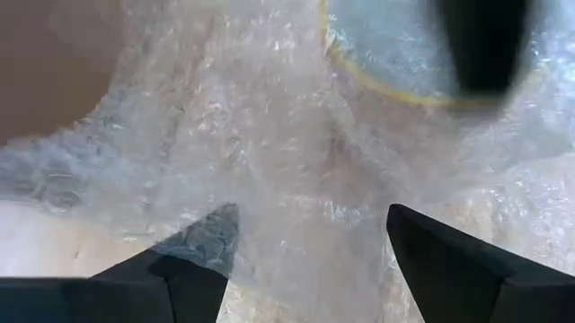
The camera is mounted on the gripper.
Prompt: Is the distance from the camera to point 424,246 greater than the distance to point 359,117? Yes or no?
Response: no

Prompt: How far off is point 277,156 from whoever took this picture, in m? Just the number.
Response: 0.213

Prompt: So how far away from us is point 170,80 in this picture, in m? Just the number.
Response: 0.245

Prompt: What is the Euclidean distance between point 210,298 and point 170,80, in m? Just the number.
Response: 0.214

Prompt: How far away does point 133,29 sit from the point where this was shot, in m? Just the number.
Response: 0.251

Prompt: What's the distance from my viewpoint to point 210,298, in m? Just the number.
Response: 0.078

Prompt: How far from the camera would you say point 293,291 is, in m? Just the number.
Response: 0.182

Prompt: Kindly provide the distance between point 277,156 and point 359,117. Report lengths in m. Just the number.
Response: 0.067

